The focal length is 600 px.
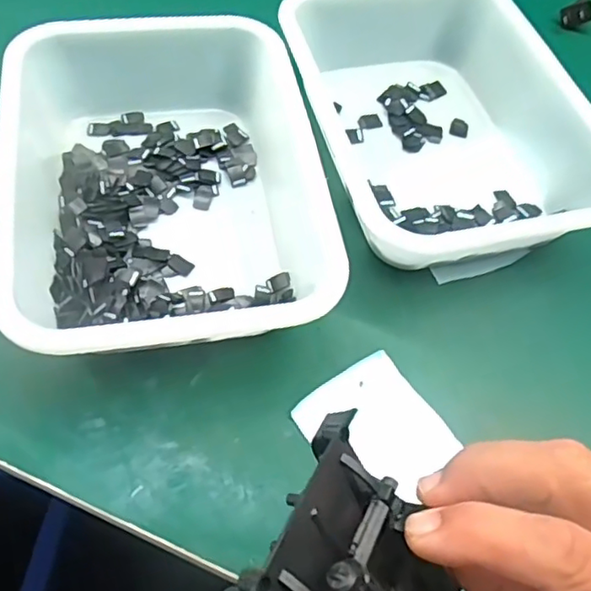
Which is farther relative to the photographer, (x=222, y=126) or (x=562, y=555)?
(x=222, y=126)

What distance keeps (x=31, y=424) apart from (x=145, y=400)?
0.062 metres

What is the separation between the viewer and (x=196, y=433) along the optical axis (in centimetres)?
33.1

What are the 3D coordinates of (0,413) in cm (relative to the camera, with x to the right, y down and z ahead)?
(-16.2, 6.5, 32.2)

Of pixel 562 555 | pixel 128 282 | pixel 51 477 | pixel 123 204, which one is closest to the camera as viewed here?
pixel 562 555

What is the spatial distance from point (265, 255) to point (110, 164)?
129mm

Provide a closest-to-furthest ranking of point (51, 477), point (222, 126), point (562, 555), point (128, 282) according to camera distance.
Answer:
point (562, 555) → point (51, 477) → point (128, 282) → point (222, 126)

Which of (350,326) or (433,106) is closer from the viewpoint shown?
(350,326)

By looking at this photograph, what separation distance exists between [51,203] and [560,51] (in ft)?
1.551

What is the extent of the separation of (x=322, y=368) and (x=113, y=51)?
10.55 inches

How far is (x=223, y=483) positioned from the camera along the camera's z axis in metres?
0.318

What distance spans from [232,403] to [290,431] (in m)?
0.036

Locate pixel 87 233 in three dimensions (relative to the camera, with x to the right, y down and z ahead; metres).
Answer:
(-0.133, -0.040, 0.375)

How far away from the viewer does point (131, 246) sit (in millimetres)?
381

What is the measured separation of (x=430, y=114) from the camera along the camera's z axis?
483mm

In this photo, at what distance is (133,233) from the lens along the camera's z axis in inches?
15.25

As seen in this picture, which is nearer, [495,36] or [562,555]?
[562,555]

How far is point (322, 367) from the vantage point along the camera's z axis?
1.194 feet

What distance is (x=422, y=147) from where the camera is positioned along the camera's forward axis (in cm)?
46.2

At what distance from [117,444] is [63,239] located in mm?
137

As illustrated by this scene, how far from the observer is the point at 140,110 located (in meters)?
0.450

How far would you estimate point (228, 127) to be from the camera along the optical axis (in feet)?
1.472

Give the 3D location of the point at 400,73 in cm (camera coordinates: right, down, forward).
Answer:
(8.6, -18.2, 49.5)
